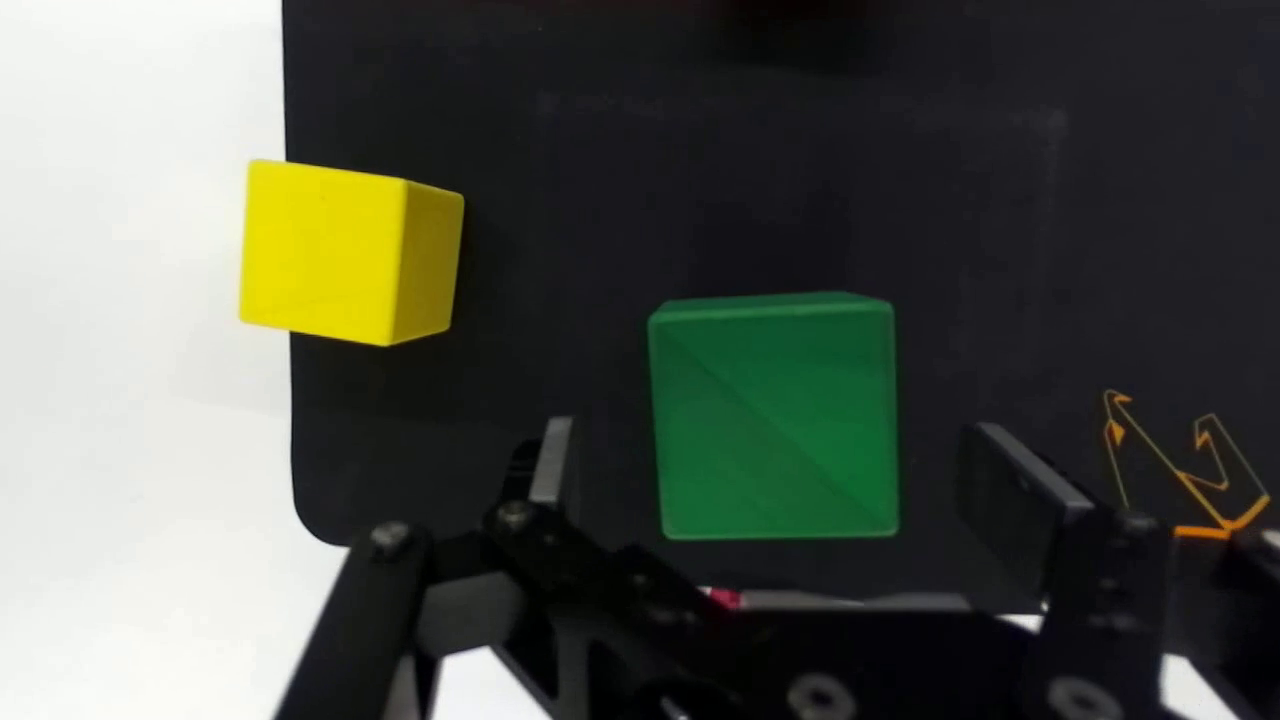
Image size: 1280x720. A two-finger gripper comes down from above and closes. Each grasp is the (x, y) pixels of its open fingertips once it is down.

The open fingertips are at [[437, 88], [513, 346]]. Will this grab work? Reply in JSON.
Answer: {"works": false, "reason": "slips"}

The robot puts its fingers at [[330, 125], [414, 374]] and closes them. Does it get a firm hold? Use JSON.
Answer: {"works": true}

